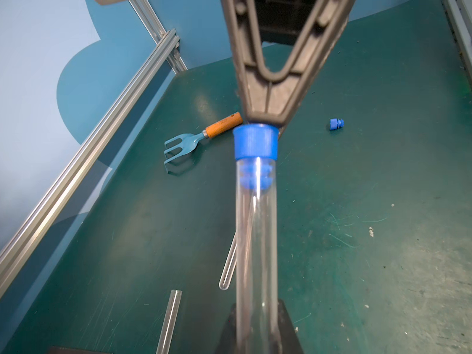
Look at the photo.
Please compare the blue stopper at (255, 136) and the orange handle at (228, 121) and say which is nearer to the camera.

The blue stopper

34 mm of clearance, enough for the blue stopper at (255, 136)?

Yes

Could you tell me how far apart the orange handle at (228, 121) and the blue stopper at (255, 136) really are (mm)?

361 mm

